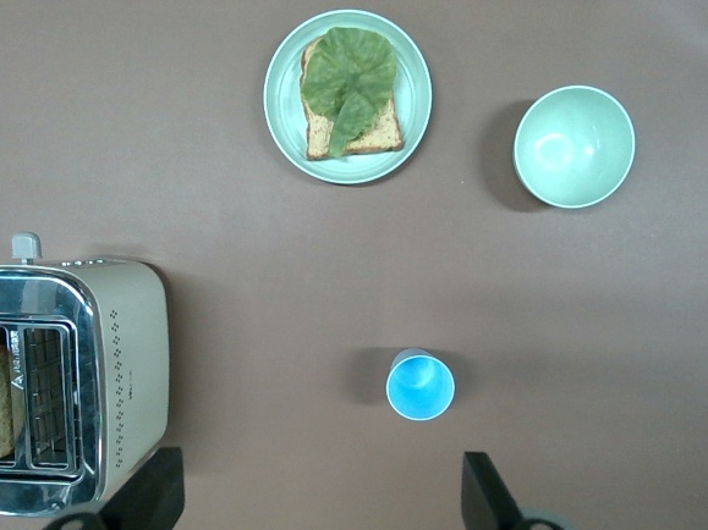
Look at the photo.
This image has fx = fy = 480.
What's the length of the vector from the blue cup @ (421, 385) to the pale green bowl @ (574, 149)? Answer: Roughly 13.6 inches
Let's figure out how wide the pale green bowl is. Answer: Roughly 5.3 inches
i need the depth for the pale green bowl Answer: Roughly 22.5 inches
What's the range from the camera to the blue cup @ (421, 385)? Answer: Roughly 24.1 inches
